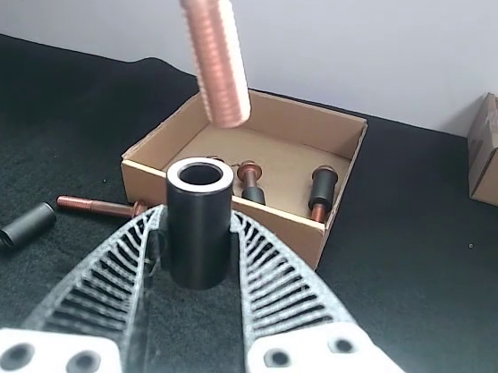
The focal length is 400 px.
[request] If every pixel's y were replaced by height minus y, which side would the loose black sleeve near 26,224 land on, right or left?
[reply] left
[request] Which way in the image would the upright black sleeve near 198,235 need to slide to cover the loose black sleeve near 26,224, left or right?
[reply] left
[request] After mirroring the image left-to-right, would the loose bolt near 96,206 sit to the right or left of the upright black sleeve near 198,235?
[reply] right
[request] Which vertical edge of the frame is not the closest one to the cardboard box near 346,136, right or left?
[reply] left
